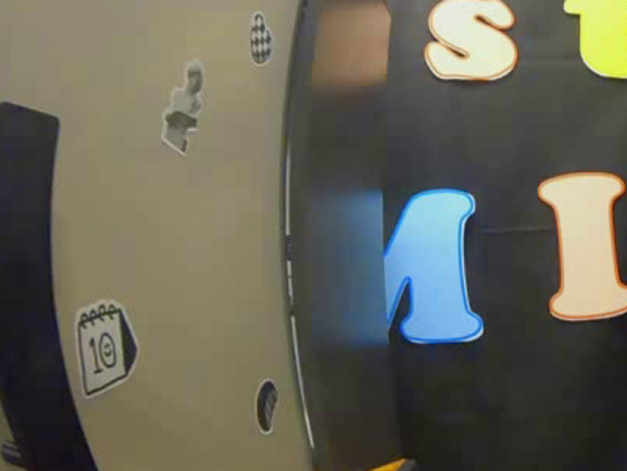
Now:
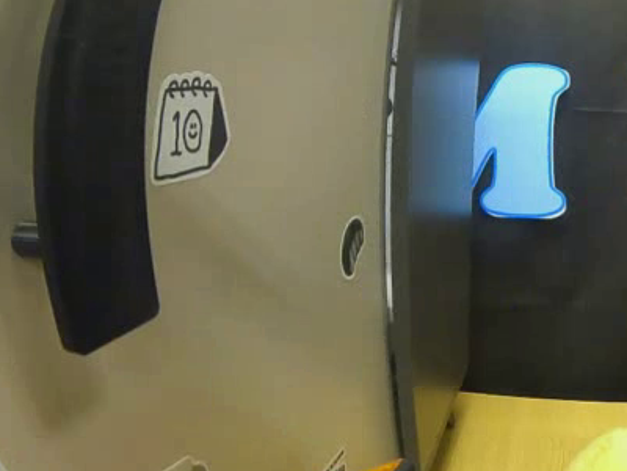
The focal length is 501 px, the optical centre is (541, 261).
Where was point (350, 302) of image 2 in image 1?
[273, 450]
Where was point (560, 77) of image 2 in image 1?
[465, 201]
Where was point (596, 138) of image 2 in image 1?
[506, 258]
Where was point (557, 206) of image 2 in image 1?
[474, 328]
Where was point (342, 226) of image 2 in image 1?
[255, 390]
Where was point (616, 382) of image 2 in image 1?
out of view
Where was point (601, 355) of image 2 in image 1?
[535, 459]
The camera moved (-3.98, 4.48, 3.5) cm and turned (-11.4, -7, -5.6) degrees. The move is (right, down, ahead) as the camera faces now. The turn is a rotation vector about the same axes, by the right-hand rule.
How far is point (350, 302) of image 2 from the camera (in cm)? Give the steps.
In image 1: (273, 450)
Lens distortion: too large to triangulate
Depth by eye: about 31.8 cm
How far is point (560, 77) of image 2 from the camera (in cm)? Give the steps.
In image 1: (465, 201)
Lens distortion: too large to triangulate
Depth by eye: about 77.0 cm
